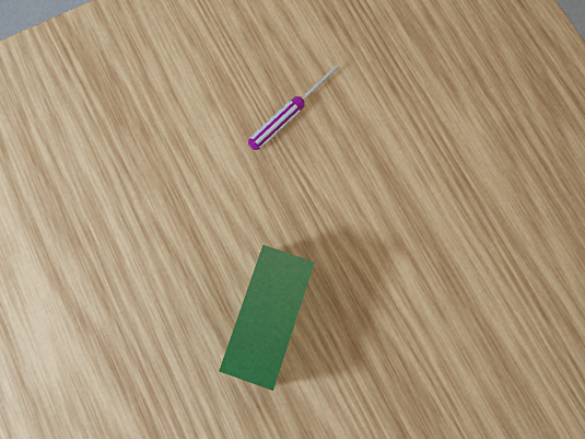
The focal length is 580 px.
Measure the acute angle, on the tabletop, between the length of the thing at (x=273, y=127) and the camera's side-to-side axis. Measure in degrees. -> 45
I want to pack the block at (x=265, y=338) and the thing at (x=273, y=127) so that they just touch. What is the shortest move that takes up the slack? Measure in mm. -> 93
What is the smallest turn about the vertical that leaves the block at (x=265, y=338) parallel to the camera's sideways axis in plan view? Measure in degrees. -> 72
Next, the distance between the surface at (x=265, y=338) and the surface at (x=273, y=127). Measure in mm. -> 189
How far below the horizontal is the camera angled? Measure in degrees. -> 79
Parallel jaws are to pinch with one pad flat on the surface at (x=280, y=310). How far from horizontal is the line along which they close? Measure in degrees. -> 90
